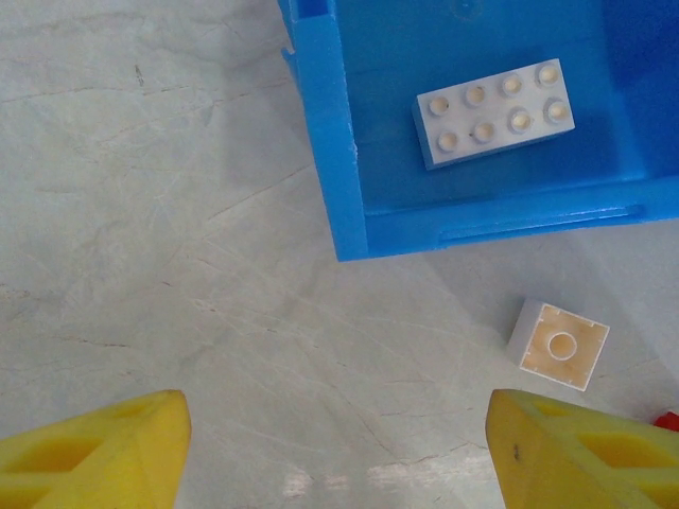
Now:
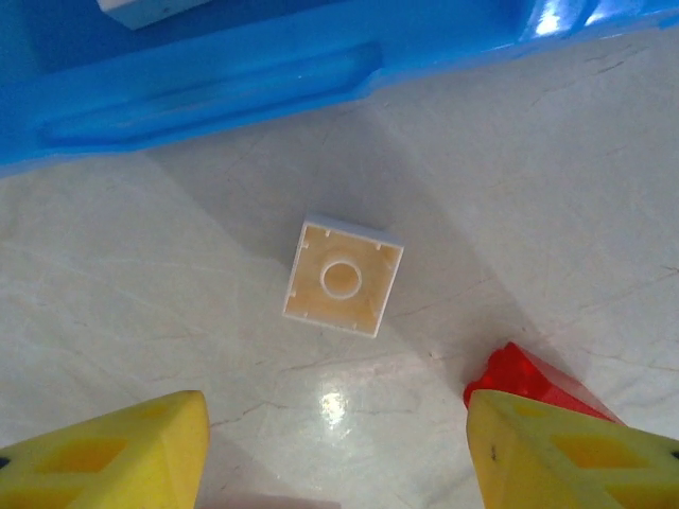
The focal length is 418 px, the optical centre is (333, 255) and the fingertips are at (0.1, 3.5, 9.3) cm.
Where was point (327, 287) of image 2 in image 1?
[551, 350]
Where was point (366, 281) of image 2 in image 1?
[580, 349]
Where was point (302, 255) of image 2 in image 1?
[539, 325]
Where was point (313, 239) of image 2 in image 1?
[547, 315]
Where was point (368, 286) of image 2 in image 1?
[581, 353]
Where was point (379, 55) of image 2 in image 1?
[643, 211]
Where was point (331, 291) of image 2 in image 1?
[554, 353]
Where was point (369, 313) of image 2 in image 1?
[580, 372]
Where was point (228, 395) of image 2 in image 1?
[442, 433]
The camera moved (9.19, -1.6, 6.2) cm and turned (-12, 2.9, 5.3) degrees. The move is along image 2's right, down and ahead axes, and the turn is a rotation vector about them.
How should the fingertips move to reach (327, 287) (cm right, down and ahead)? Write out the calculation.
Same point in image 1: (551, 350)
Lens distortion: small
With the camera's turn undone = (551, 350) rotated by (12, -2.9, -5.3) degrees = (524, 241)
Disparity in x = 524 - 327 = 197 px
Pixels from centre = 524 - 333 = 191 px
Depth = (focal length · move right - pixels from centre · move ahead) / disparity = (418 · 9.19 - 191 · 6.2) / 197 = (3841.42 - 1184.2) / 197 = 2657.22 / 197 = 13.5 cm
Right of the camera = (x - centre x) · depth / focal length = (327 - 333) · 13.5 / 418 = -0.2 cm
Down from the camera = (y - centre y) · depth / focal length = (287 - 255) · 13.5 / 418 = 1.0 cm
Offset = (right, down, depth) - fingertips = (-0.2, 1.0, 13.5) - (0.1, 3.5, 9.3) = (-0.3, -2.5, 4.2) cm
If I closed now, would that point be between the fingertips? no
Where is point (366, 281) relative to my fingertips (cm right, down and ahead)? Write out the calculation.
Same point in image 1: (580, 349)
Lens distortion: small
With the camera's turn undone = (580, 349) rotated by (12, -2.9, -5.3) degrees = (551, 238)
Disparity in x = 551 - 366 = 185 px
Pixels from centre = 551 - 333 = 218 px
Depth = (focal length · move right - pixels from centre · move ahead) / disparity = (418 · 9.19 - 218 · 6.2) / 185 = (3841.42 - 1351.6) / 185 = 2489.82 / 185 = 13.5 cm
Right of the camera = (x - centre x) · depth / focal length = (366 - 333) · 13.5 / 418 = 1.1 cm
Down from the camera = (y - centre y) · depth / focal length = (281 - 255) · 13.5 / 418 = 0.8 cm
Offset = (right, down, depth) - fingertips = (1.1, 0.8, 13.5) - (0.1, 3.5, 9.3) = (1.0, -2.7, 4.2) cm
If I closed now, would that point be between the fingertips? no
